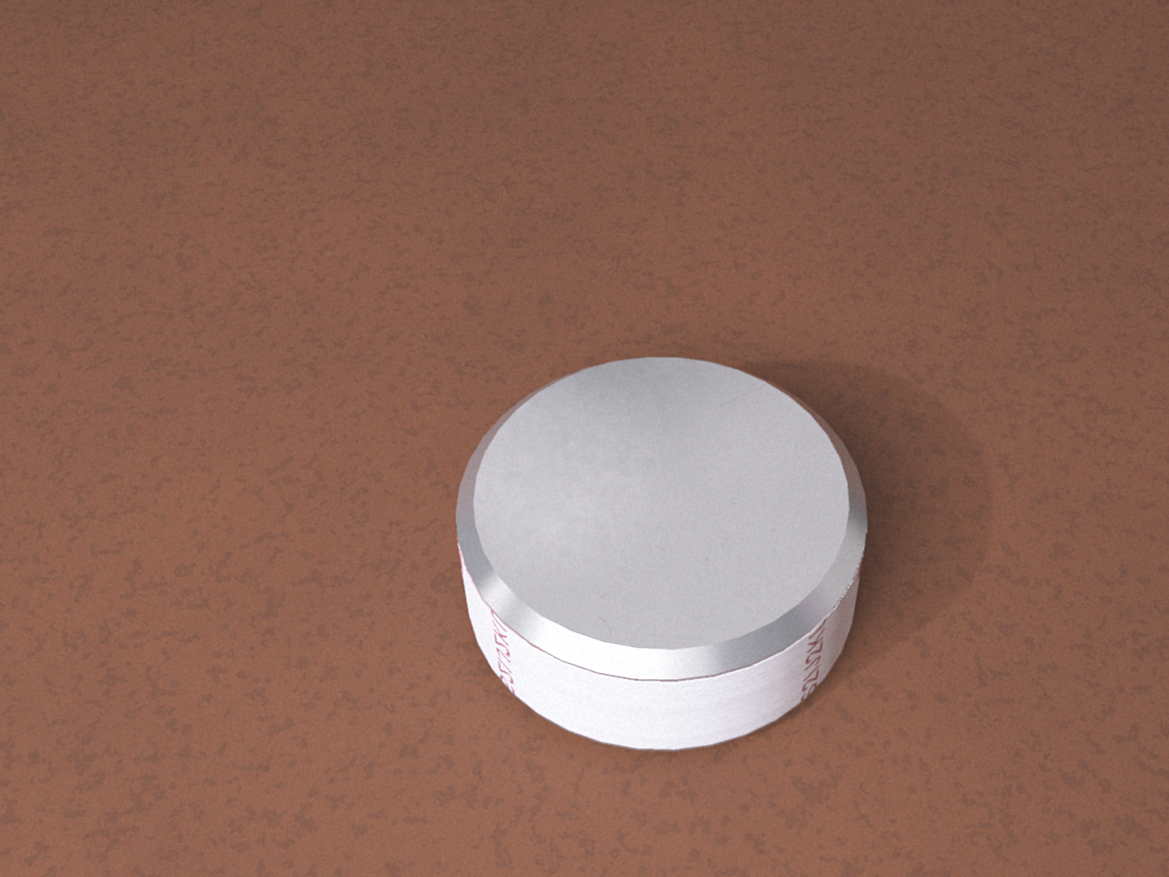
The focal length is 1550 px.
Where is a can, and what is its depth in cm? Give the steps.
Location: (661, 552)
Endpoints: (460, 553), (862, 553)
Apparent size = 862 − 460 = 402 px
Actual size ≈ 8.1 cm
Distance = focal length × actual size ÷ apparent size = 1550 × 8.1 ÷ 402 = 31.2 cm
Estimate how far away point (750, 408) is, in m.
0.333
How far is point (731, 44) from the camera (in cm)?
48.0
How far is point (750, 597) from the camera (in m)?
0.301
